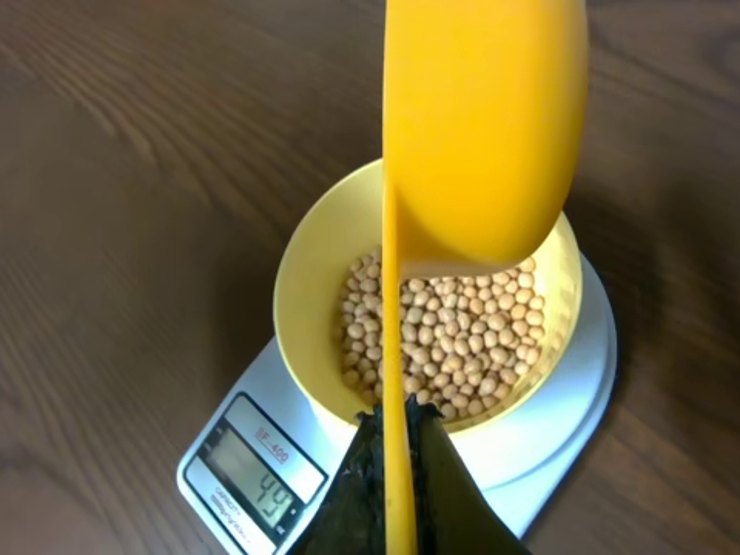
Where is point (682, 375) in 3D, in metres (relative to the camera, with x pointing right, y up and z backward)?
(0.143, -0.045, -0.222)

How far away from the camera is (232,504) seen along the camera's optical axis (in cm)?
24.9

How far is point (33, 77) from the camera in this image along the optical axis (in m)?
0.494

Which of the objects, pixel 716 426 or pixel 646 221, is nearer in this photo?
pixel 716 426

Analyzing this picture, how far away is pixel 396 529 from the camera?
0.207 feet

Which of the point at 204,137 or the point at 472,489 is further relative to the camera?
the point at 204,137

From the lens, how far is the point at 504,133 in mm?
95

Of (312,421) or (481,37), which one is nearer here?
(481,37)

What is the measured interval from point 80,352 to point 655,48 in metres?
0.413

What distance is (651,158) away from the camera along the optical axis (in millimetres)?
267

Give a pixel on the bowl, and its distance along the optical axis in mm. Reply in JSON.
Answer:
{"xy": [307, 293], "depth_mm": 220}

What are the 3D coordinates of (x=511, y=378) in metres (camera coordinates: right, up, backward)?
(0.057, -0.041, -0.201)

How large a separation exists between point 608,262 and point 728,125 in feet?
0.337

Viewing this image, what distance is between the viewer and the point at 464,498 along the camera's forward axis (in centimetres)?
6.3

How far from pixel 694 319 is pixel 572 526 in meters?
0.111

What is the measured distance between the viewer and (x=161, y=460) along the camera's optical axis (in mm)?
288

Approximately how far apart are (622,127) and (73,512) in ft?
1.267

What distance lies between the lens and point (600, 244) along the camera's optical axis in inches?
10.14
